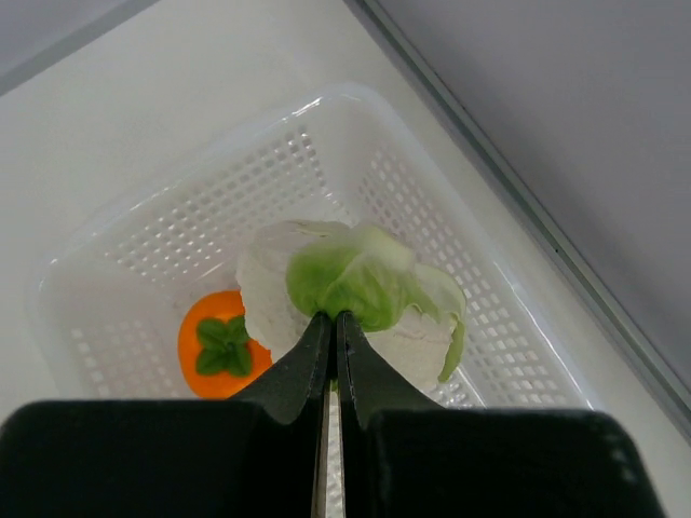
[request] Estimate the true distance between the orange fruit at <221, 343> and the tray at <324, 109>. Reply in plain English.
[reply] My estimate is 174 millimetres.
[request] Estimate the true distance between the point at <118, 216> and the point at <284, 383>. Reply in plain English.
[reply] My estimate is 234 millimetres.
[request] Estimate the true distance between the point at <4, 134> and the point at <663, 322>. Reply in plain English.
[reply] My estimate is 615 millimetres.
